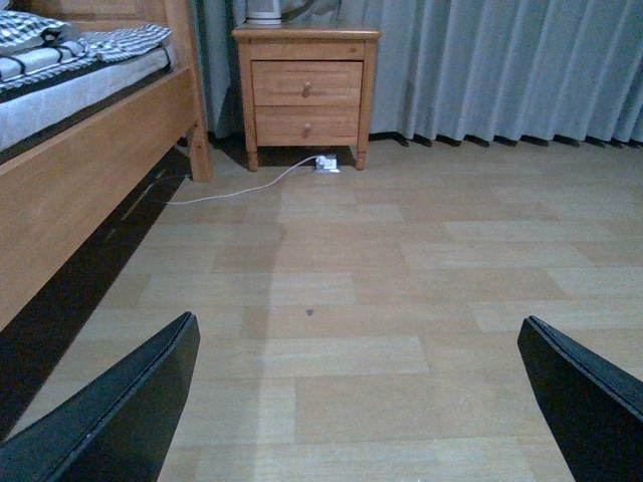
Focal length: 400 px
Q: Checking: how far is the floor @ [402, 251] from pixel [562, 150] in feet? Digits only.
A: 4.0
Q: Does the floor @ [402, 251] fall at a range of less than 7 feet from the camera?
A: yes
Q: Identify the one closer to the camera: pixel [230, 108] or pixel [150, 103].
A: pixel [150, 103]
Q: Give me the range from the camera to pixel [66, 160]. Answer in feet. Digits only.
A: 2.0
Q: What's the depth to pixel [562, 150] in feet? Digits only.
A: 5.9
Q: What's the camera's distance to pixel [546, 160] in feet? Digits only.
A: 5.5
